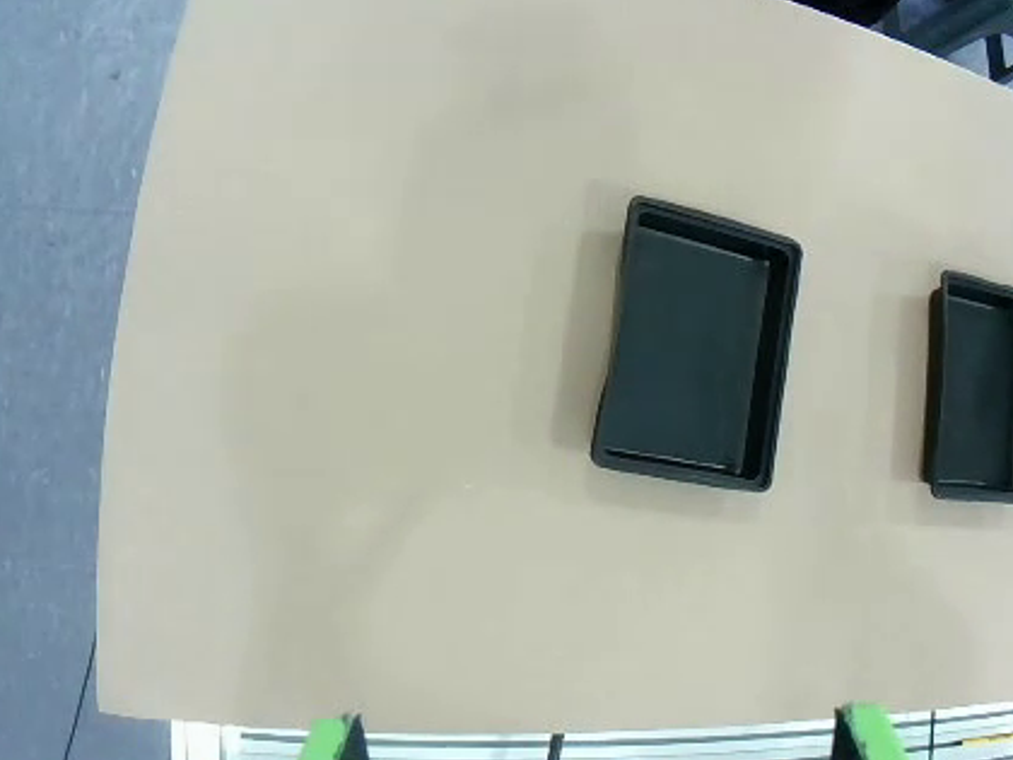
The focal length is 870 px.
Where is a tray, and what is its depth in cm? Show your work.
Pixel: (705, 281)
Edges: (616, 332), (785, 359)
Apparent size = √((785 − 616)² + (359 − 332)²) = 171 px
True size ≈ 12.6 cm
Depth = focal length × true size / apparent size = 870 × 12.6 / 171 = 64.1 cm
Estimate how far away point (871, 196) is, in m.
0.682
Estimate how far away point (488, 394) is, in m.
0.578
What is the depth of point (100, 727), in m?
1.251
